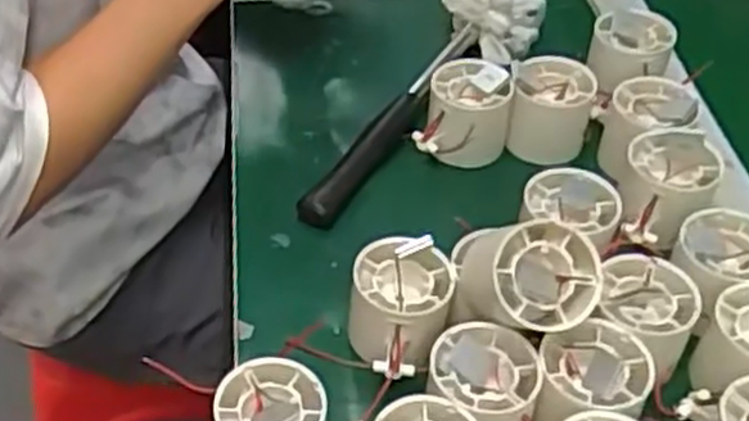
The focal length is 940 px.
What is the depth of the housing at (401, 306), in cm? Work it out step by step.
Endpoints: (401, 236), (401, 374)
Real size ≈ 7.6 cm
Size in pixels = 374 - 236 = 138 px
Distance = focal length * real size / size in pixels = 940 * 7.6 / 138 = 51.8 cm
